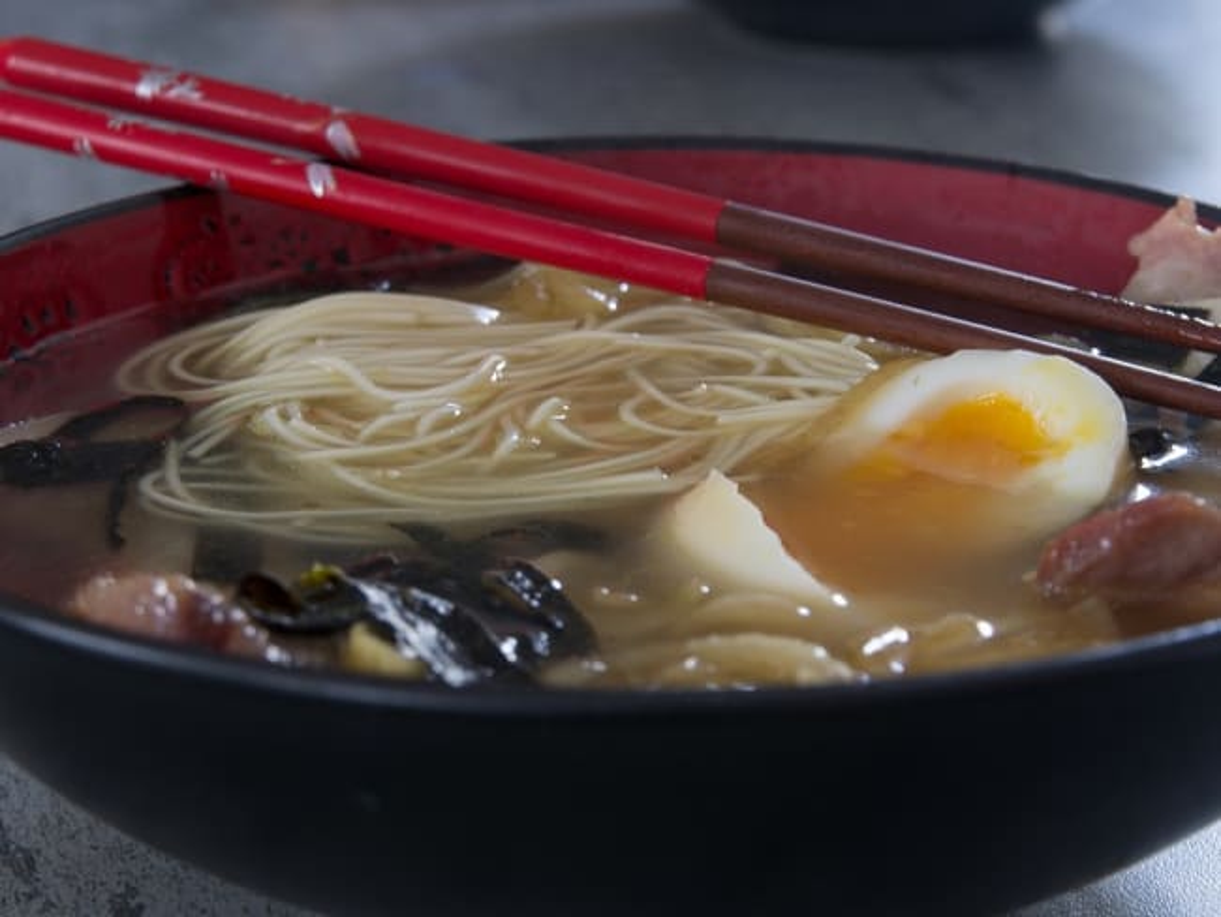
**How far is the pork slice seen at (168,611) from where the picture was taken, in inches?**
11.9 inches.

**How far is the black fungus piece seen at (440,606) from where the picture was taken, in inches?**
12.6 inches.

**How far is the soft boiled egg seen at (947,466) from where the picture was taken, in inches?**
15.0 inches.

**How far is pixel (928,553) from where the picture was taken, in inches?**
14.0 inches.

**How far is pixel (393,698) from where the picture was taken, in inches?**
10.5 inches.

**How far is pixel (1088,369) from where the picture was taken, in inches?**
15.2 inches.

